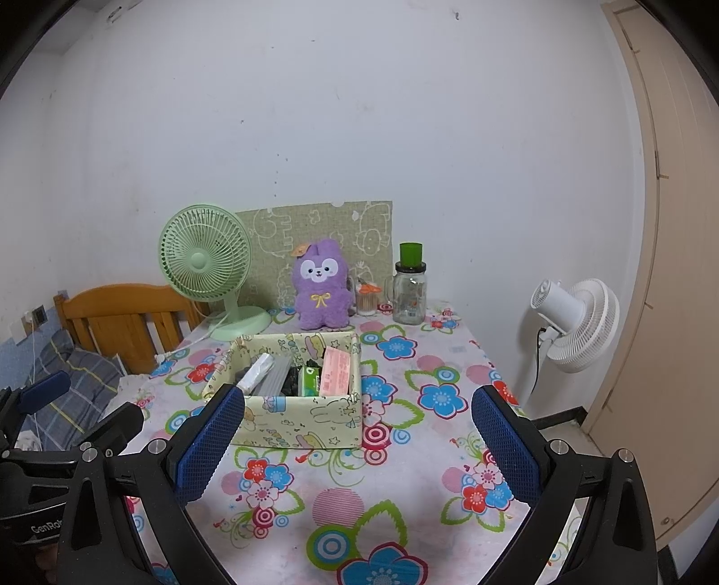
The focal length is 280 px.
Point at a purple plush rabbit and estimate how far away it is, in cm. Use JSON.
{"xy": [320, 285], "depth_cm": 64.1}
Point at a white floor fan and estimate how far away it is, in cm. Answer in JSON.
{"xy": [575, 324], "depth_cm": 59.3}
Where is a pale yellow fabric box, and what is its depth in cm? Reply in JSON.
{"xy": [297, 425], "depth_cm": 30.6}
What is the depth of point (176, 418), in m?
0.370
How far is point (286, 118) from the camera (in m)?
0.577
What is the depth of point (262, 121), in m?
0.576
